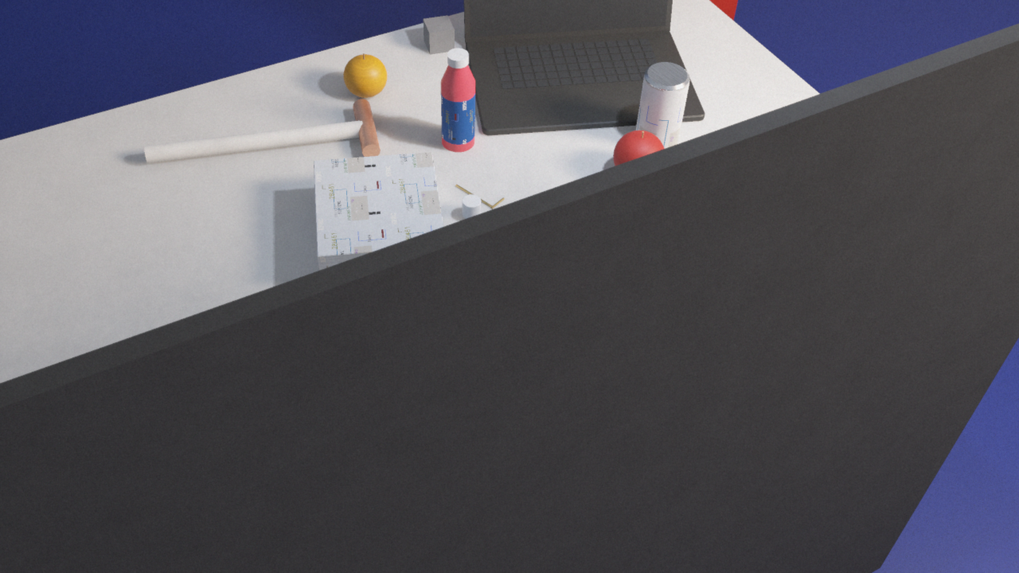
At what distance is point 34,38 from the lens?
123.02 inches

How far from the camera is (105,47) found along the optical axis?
122.31 inches

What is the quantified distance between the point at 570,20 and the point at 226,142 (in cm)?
60.6

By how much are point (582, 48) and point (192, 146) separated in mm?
650

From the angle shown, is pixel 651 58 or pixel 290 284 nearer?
pixel 290 284

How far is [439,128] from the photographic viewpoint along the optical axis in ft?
5.356

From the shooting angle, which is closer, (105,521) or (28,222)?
(105,521)

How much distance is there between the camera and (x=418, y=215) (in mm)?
1415

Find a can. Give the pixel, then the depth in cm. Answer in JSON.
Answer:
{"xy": [663, 101], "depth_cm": 153.8}

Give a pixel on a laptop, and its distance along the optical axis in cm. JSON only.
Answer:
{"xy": [567, 62], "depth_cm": 173.7}

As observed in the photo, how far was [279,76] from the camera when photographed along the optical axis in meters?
1.708

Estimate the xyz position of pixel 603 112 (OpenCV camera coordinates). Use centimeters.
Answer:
(14.5, -27.0, 165.3)

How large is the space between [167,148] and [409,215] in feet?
1.314

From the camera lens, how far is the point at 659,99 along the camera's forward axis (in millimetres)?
1538

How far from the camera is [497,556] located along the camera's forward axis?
1.169 metres

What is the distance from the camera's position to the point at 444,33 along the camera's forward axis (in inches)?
68.50

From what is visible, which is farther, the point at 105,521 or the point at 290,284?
the point at 105,521

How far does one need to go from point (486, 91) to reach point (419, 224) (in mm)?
368

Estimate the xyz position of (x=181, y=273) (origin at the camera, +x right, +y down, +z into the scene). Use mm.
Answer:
(-435, -17, 1412)
